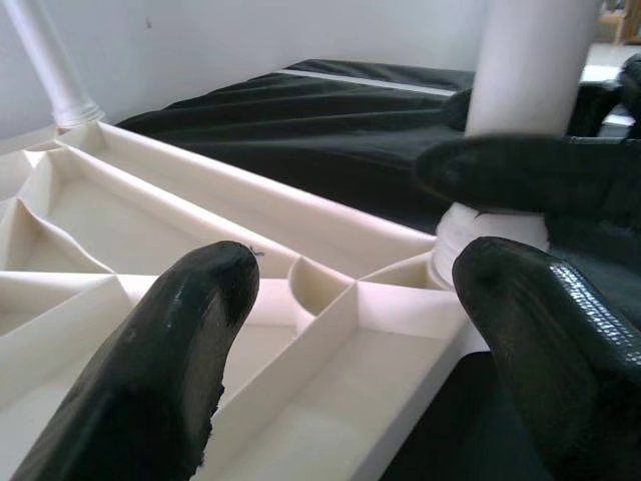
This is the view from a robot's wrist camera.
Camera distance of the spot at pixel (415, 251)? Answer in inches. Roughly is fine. 8 in
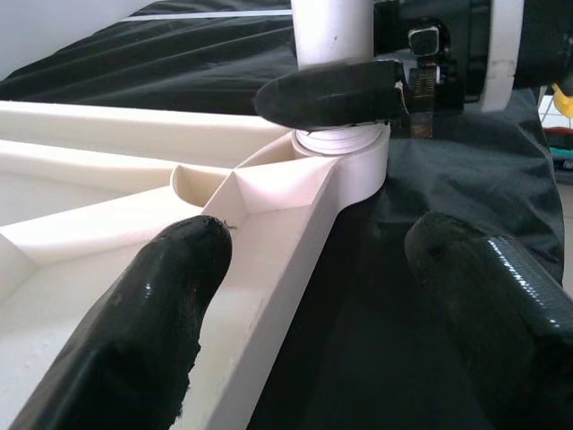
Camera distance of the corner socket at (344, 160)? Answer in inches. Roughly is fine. 7 in
